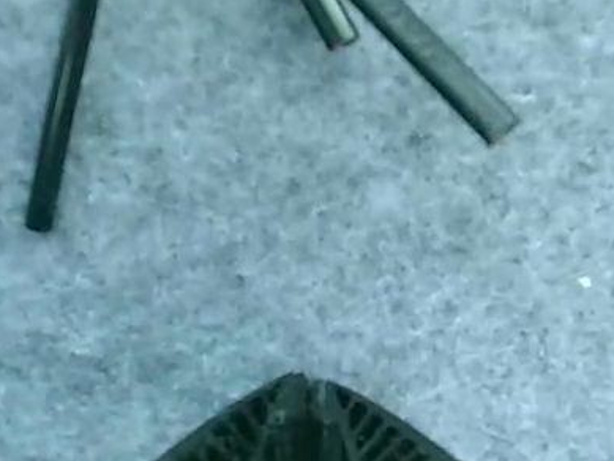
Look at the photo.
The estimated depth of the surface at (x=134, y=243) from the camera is 12 centimeters.
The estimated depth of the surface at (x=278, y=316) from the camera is 12 centimeters.
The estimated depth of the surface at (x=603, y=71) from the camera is 12 centimeters.
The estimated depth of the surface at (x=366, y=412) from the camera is 11 centimeters.
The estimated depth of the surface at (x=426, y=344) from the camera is 12 centimeters.
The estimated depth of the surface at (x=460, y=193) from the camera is 12 centimeters.
